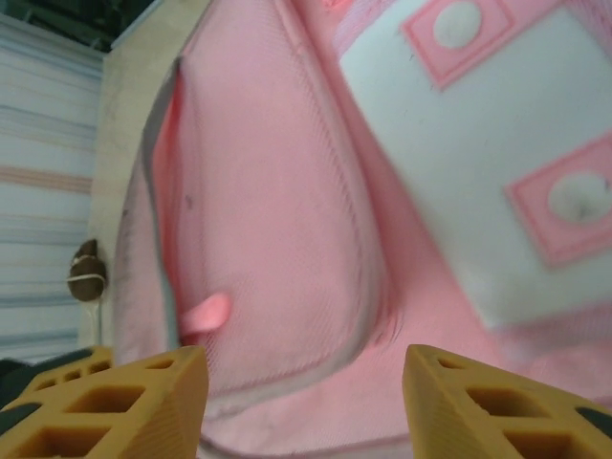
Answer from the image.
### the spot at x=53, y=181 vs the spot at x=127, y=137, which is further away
The spot at x=53, y=181

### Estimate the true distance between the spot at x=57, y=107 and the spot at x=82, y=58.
10.1 centimeters

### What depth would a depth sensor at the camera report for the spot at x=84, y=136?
67.6 centimeters

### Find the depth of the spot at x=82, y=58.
66.6 centimeters

